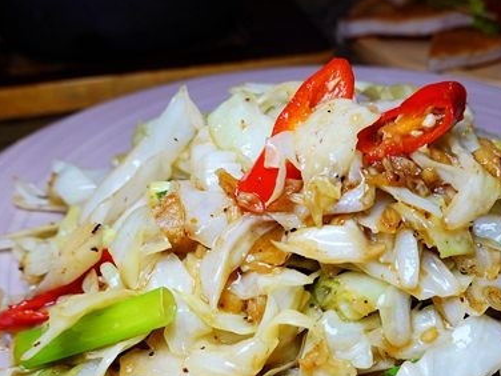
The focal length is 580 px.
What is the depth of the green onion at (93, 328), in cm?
16.1
